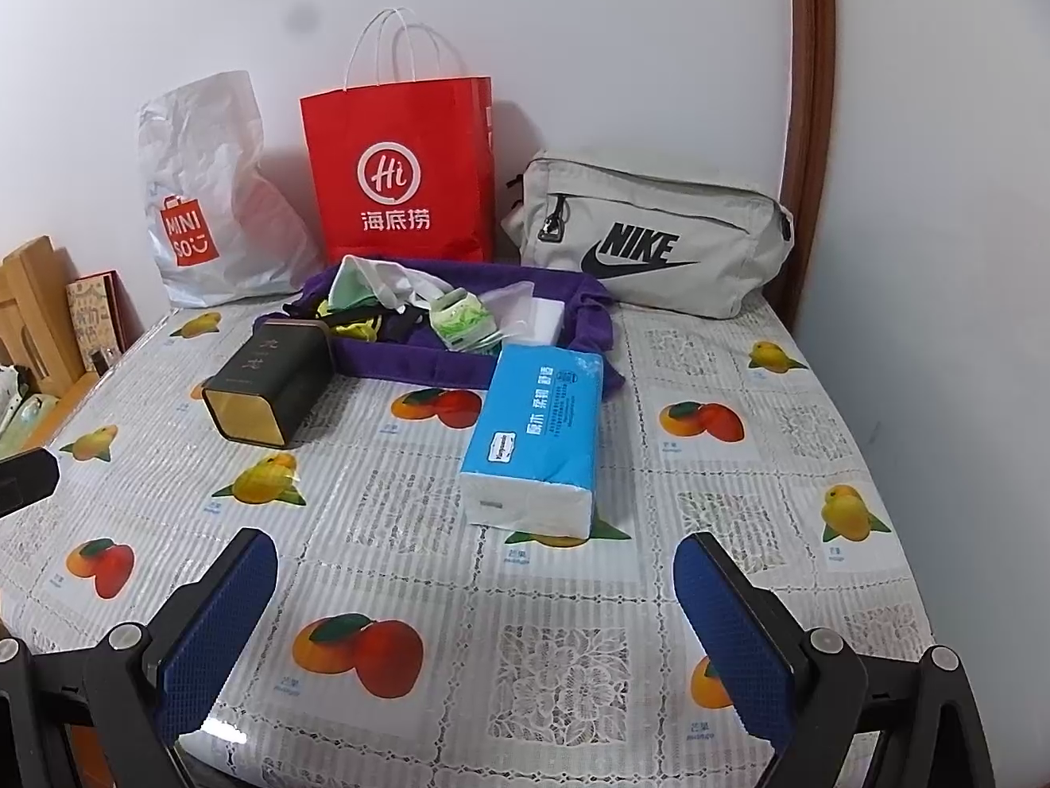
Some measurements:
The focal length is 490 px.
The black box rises 6.4 cm from the table.
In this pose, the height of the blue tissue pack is 6.0 cm.
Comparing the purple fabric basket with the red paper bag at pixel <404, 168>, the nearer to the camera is the purple fabric basket.
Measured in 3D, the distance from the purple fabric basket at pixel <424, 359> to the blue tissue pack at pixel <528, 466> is 19.1 cm.
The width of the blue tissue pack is 8.5 cm.
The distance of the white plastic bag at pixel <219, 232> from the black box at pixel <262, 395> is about 31.4 cm.
